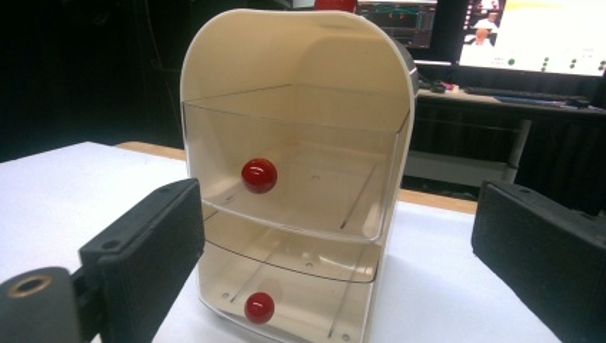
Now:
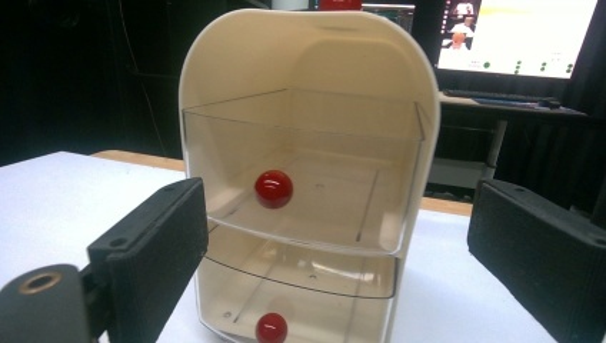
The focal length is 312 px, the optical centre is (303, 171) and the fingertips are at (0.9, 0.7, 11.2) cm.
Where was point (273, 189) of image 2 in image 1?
[258, 175]
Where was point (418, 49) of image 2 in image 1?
[395, 47]
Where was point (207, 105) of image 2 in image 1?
[208, 98]
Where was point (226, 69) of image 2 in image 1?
[227, 64]
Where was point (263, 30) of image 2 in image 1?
[262, 28]
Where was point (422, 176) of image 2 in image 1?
[399, 167]
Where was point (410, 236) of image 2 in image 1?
[389, 225]
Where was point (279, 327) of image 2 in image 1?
[266, 306]
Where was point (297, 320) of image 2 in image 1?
[288, 303]
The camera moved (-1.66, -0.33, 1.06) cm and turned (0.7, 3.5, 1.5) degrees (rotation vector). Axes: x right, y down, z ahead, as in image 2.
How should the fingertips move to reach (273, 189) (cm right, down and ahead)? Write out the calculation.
Match in image 1: (258, 175)
Lens distortion: small
Without the rotation = (258, 175) rotated by (-0.7, -3.5, -1.5) degrees = (239, 180)
Parallax in x = 239 - 273 = -34 px
Pixels from centre = 239 - 303 = -64 px
Depth = (focal length * move right - pixels from centre * move ahead) / parallax = (312 * (-1.66) - (-64) * 1.06) / (-34) = (-517.92 - (-67.84)) / (-34) = -450.08 / (-34) = 13.2 cm
Right of the camera = (x - centre x) * depth / focal length = (273 - 303) * 13.2 / 312 = -1.3 cm
Down from the camera = (y - centre y) * depth / focal length = (189 - 171) * 13.2 / 312 = 0.8 cm
From the fingertips = (right, down, depth) - fingertips = (-1.3, 0.8, 13.2) - (0.9, 0.7, 11.2) = (-2.2, 0.1, 2.0) cm
Between the fingers? no
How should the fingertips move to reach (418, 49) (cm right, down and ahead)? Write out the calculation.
Match in image 1: (395, 47)
Lens distortion: small
Without the rotation = (395, 47) rotated by (-0.7, -3.5, -1.5) degrees = (371, 51)
Parallax in x = 371 - 418 = -47 px
Pixels from centre = 371 - 303 = 68 px
Depth = (focal length * move right - pixels from centre * move ahead) / parallax = (312 * (-1.66) - 68 * 1.06) / (-47) = (-517.92 - 72.08) / (-47) = -590 / (-47) = 12.6 cm
Right of the camera = (x - centre x) * depth / focal length = (418 - 303) * 12.6 / 312 = 4.6 cm
Down from the camera = (y - centre y) * depth / focal length = (49 - 171) * 12.6 / 312 = -4.9 cm
From the fingertips = (right, down, depth) - fingertips = (4.6, -4.9, 12.6) - (0.9, 0.7, 11.2) = (3.7, -5.6, 1.4) cm
Between the fingers? no
